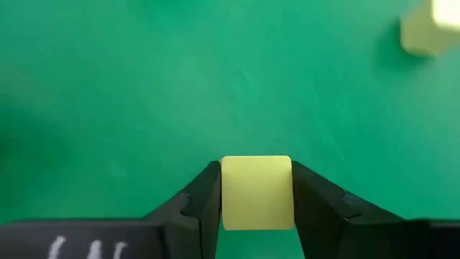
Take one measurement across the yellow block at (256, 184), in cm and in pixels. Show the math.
Real span ≈ 2.9 cm
Opposite edges: (256, 156), (258, 229)
Span in the image = √((258 - 256)² + (229 - 156)²) = 73 px
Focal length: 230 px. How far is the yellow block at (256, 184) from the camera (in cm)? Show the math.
Distance from the camera = focal length · real span / span in the image = 230 · 2.9 / 73 = 9.1 cm
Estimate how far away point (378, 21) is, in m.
0.194
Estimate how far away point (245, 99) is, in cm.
16.9
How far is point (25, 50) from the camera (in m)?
0.172
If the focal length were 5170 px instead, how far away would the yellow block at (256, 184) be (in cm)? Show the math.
Distance from the camera = focal length · real span / span in the image = 5170 · 2.9 / 73 = 205.4 cm
